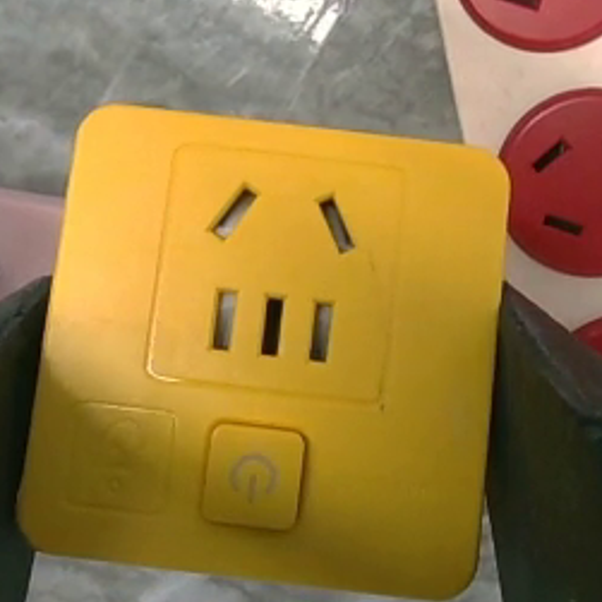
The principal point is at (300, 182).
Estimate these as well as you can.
Operator: Suppose the camera sits at the origin with axes x right, y up, z forward. Where, in mm, is the yellow plug?
Robot: (-4, -26, 120)
